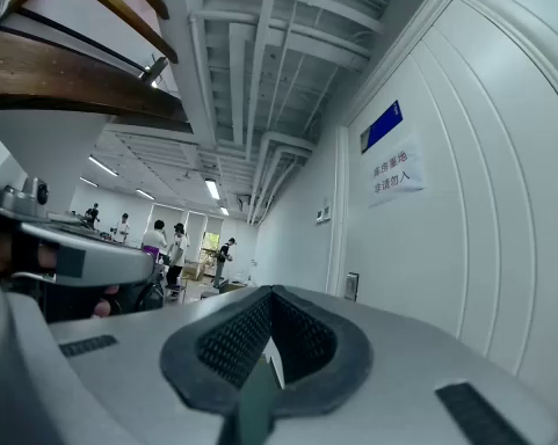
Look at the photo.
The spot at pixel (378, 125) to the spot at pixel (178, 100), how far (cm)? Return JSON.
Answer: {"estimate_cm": 165.2}
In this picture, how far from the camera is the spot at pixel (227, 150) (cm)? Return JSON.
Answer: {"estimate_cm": 207.1}
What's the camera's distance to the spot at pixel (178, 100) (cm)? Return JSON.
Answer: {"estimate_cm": 123.6}
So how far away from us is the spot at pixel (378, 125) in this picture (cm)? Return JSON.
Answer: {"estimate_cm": 66.9}
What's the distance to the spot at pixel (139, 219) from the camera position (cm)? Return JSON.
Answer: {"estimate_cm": 402.3}
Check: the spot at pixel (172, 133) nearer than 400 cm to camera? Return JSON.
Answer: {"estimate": true}
